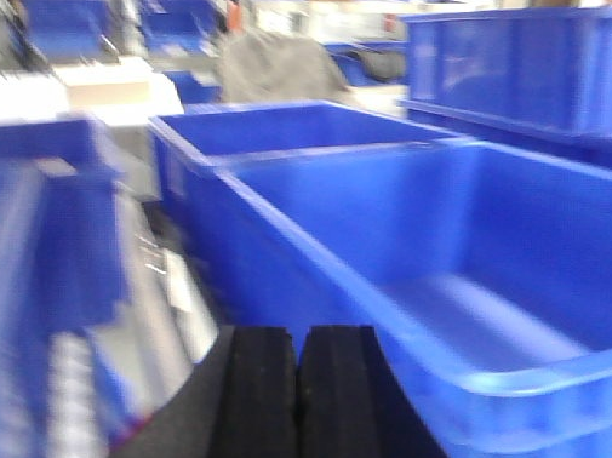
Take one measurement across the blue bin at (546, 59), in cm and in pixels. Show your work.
Physical span ≈ 16.0 cm
Edges: (545, 8), (548, 128)
Apparent span = √((548 − 545)² + (128 − 8)²) = 120 px
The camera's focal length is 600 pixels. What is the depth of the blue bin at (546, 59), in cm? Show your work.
Distance from the camera = focal length × physical span ÷ apparent span = 600 × 16.0 ÷ 120 = 80.0 cm
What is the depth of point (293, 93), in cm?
214.0
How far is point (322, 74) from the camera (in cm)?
216.3
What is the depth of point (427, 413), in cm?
26.7
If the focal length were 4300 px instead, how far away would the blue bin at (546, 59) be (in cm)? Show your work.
Distance from the camera = focal length × physical span ÷ apparent span = 4300 × 16.0 ÷ 120 = 573.3 cm
